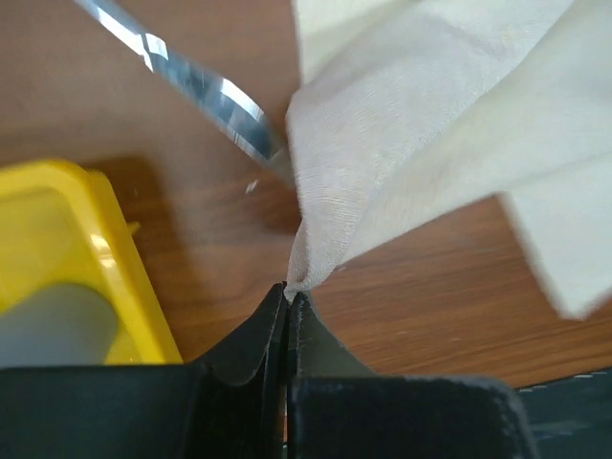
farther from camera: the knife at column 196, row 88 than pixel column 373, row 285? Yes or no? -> No
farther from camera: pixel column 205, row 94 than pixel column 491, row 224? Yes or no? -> No
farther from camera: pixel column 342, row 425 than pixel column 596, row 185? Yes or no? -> No
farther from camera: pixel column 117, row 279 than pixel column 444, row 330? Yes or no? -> No
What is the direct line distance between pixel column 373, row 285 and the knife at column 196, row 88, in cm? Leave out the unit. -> 18.1
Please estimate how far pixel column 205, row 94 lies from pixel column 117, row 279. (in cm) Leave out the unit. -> 11.7
